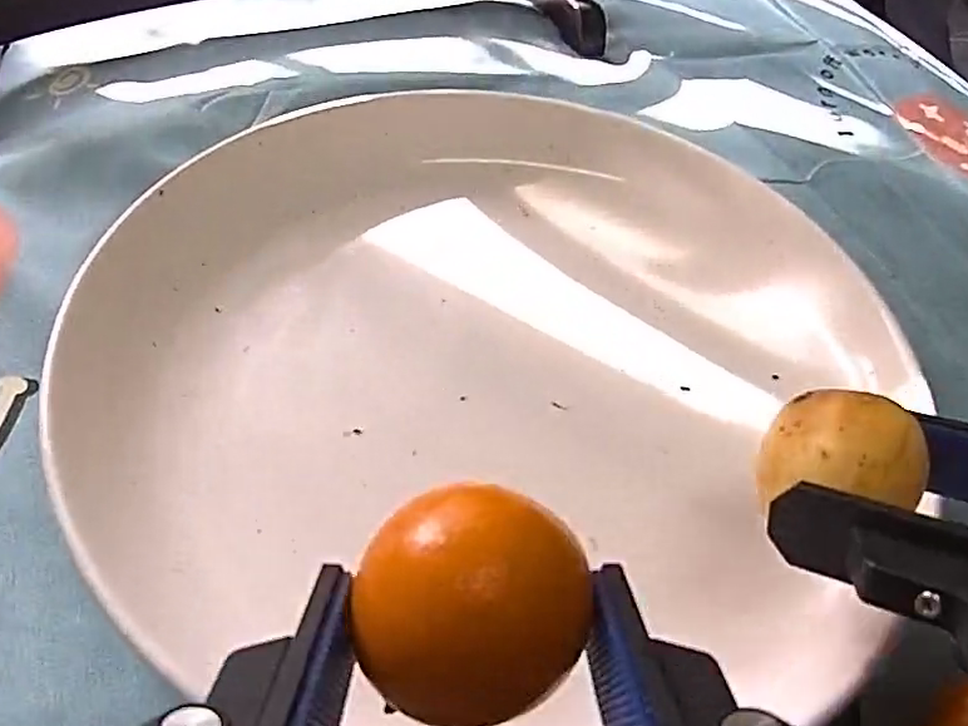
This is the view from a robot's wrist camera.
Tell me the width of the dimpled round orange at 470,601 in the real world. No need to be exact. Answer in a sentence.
In reality, the dimpled round orange at 470,601 is 4 cm wide.
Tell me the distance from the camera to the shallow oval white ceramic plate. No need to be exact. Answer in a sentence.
Relative to the camera, the shallow oval white ceramic plate sits at a depth of 25 cm.
